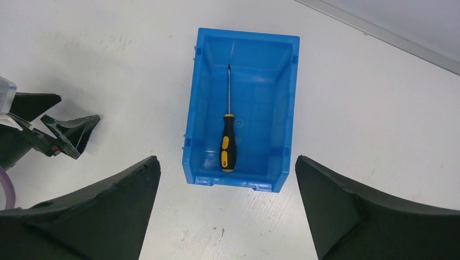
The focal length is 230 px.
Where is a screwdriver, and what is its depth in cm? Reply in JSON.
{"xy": [229, 144], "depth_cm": 41.0}
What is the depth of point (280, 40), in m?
0.340
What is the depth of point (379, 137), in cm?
44.0
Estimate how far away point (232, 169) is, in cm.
41.1
